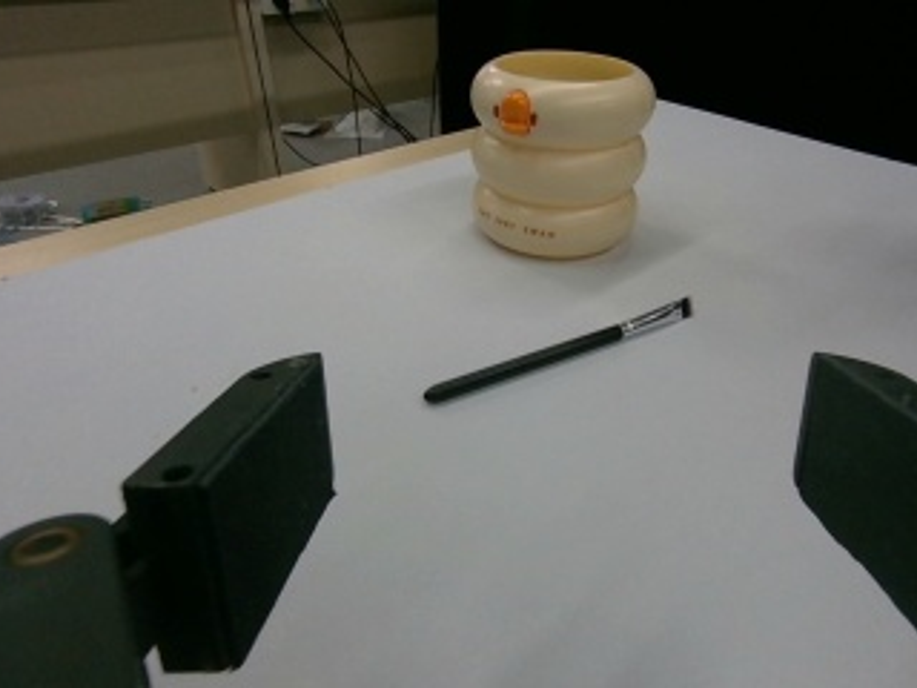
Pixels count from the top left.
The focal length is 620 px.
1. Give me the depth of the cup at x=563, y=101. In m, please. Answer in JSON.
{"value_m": 0.314}
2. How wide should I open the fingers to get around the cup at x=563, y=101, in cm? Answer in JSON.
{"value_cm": 10.0}
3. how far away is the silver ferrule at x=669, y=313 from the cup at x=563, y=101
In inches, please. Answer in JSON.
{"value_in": 4.8}
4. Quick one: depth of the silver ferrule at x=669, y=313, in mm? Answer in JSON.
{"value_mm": 325}
